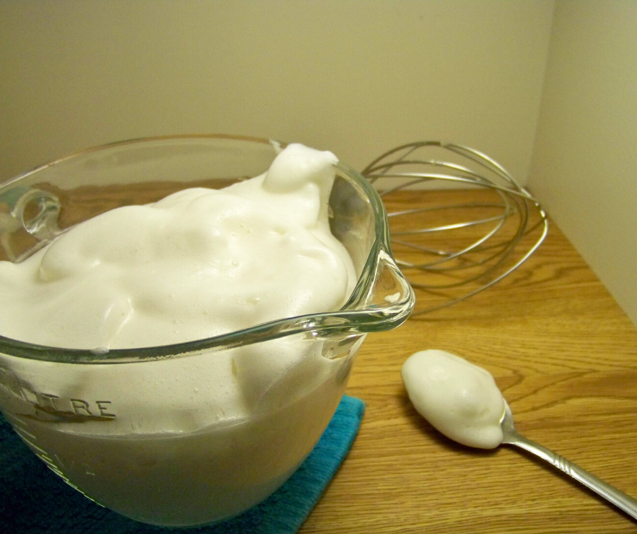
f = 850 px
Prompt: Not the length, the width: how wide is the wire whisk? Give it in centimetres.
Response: 7.1

